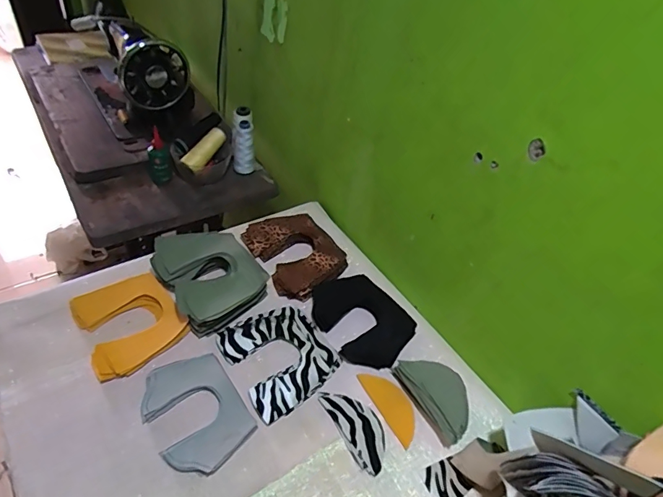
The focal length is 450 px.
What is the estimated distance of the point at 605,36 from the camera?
43.1 cm

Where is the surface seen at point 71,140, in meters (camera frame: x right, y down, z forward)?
(-0.568, -0.236, 0.945)

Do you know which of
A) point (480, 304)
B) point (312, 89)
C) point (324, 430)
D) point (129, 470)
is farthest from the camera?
point (312, 89)

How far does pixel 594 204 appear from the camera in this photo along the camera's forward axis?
478mm

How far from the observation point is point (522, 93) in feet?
1.668

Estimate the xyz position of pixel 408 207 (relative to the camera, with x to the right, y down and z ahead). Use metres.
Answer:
(0.116, -0.062, 0.708)

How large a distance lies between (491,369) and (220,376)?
1.280 feet

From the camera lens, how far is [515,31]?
496 mm

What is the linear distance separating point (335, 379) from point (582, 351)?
0.309 m

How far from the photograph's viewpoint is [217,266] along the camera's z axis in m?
0.737

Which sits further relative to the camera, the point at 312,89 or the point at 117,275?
the point at 312,89

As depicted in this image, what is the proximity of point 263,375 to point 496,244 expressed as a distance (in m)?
0.357

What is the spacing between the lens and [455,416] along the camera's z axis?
0.609m

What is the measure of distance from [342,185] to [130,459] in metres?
0.549

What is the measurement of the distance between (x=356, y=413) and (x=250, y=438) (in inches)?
5.77

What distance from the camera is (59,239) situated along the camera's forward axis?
148.0cm

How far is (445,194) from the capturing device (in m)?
0.640

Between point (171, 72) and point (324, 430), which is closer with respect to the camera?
point (324, 430)

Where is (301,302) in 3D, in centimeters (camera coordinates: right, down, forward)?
(-5.2, 8.8, 73.5)

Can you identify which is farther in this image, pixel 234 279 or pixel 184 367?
pixel 234 279

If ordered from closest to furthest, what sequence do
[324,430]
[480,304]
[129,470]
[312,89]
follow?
[129,470], [324,430], [480,304], [312,89]

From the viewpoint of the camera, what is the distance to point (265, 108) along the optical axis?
3.206 feet

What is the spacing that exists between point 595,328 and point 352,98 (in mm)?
469
